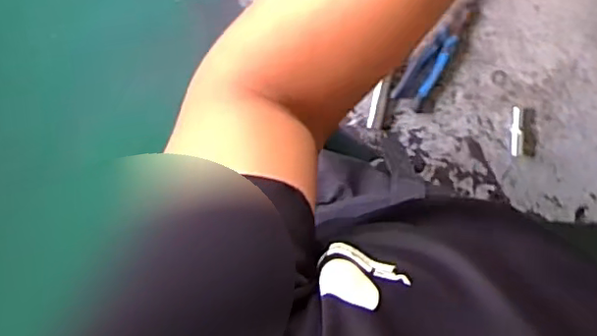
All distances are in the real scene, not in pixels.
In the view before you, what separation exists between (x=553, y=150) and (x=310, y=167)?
0.740 m

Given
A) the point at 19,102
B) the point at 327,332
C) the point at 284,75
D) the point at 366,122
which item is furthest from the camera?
the point at 19,102

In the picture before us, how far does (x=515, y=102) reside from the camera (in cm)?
97.2

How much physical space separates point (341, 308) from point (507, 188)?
0.832 metres

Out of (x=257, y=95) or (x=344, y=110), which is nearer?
(x=257, y=95)

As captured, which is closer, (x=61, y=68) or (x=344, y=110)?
(x=344, y=110)

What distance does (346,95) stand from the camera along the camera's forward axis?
382mm

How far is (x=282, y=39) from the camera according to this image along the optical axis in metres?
0.343

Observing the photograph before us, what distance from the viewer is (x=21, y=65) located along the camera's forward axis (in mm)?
1696

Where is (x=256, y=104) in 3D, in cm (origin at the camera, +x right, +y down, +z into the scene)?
(-2.4, -3.8, 35.6)

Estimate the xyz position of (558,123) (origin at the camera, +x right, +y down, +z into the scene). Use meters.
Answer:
(0.430, -0.074, 0.986)

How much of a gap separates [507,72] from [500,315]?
30.34 inches

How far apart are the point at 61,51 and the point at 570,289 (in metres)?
1.680

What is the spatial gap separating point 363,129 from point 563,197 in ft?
1.192

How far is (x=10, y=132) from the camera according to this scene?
1.794 metres

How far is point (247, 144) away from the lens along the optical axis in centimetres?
35.5

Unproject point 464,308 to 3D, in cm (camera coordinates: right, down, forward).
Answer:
(7.6, 6.4, 27.6)

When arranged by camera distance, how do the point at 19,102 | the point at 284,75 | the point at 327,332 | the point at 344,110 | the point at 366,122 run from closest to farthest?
the point at 327,332 < the point at 284,75 < the point at 344,110 < the point at 366,122 < the point at 19,102

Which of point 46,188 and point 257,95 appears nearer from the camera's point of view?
point 257,95

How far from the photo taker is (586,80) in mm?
976

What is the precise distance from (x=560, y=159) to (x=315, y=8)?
78.7 cm

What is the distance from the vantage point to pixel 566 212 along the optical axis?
1019 millimetres

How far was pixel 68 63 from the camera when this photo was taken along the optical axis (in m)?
1.783
